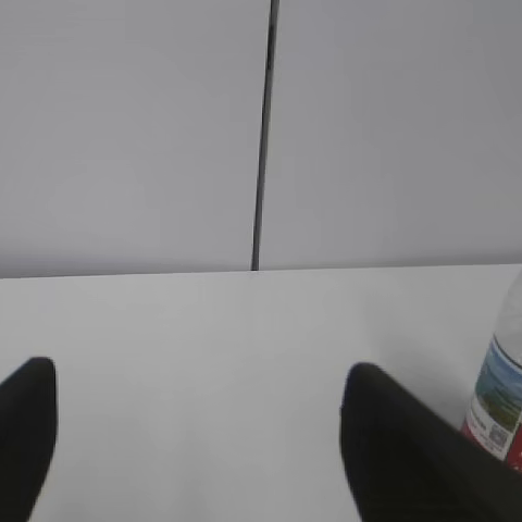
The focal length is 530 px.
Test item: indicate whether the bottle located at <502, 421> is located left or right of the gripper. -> right
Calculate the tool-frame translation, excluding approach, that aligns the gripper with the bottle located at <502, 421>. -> right by 18.0 cm / down by 14.2 cm
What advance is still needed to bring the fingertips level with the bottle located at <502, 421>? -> ~16.2 cm
